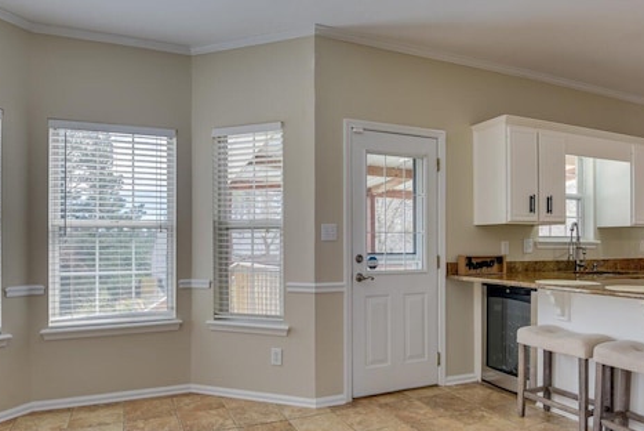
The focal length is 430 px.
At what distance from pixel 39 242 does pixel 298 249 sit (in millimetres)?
1842

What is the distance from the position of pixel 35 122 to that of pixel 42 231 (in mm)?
772

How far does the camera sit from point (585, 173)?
180 inches

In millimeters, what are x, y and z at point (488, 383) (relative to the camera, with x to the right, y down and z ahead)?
(1374, 1396, 3648)

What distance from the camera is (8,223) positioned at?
2.78 m

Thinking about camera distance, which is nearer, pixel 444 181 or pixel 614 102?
pixel 444 181

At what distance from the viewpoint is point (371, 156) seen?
340 cm

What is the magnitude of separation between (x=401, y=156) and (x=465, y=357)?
1.76 meters

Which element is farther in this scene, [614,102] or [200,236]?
[614,102]

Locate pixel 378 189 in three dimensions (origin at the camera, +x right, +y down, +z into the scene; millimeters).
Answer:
(426, -191, 3415)

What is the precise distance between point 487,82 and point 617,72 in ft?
4.12

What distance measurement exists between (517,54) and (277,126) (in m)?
2.11

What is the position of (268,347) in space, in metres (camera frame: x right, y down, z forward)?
(-0.41, 0.99, 3.17)

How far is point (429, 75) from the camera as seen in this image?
367cm

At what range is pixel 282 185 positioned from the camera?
323cm

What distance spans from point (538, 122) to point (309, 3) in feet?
6.93

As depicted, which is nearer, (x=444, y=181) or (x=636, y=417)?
(x=636, y=417)

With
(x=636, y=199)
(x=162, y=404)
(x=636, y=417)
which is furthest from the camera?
(x=636, y=199)

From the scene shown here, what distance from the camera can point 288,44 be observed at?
3.26 m

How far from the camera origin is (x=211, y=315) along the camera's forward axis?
330 centimetres

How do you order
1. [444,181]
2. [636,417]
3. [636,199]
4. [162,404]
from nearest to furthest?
1. [636,417]
2. [162,404]
3. [444,181]
4. [636,199]

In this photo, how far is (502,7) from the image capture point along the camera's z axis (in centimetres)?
304

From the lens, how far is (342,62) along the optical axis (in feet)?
10.9
